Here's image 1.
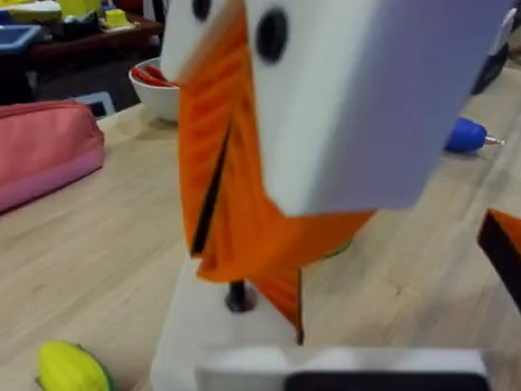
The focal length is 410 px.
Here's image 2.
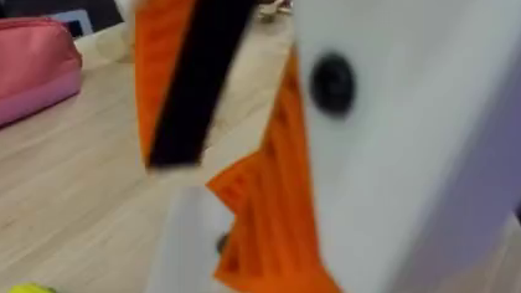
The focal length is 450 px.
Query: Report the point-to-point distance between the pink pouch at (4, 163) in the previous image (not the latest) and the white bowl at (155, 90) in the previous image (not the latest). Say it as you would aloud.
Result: Eight inches.
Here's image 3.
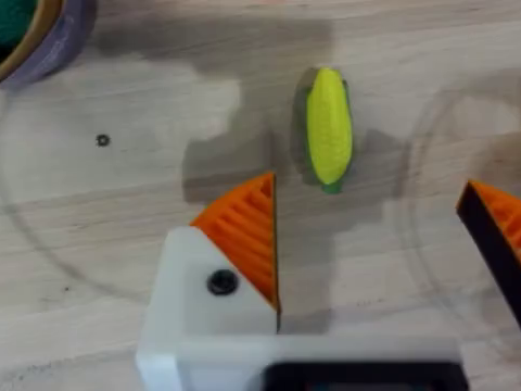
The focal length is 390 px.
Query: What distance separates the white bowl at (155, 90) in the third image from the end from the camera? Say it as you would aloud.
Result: Twenty-three inches.
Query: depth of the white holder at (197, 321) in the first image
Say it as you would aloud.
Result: Five inches.
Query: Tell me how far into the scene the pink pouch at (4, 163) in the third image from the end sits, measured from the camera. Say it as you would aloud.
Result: Nineteen inches.
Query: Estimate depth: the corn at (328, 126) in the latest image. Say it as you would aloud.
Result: Twelve inches.
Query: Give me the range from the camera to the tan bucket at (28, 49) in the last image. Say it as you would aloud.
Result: Eight inches.
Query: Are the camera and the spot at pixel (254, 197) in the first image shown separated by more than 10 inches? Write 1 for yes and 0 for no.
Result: 0
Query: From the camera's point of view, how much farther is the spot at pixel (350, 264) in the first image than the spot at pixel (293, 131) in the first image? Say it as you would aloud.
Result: Twelve inches.
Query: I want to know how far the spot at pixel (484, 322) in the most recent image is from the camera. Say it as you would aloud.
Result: Fourteen inches.
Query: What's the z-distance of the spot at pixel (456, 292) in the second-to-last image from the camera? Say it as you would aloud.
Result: Thirteen inches.
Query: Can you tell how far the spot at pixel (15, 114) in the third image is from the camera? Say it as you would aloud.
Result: Twelve inches.
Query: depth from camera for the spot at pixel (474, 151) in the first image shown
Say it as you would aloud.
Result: Twenty-two inches.
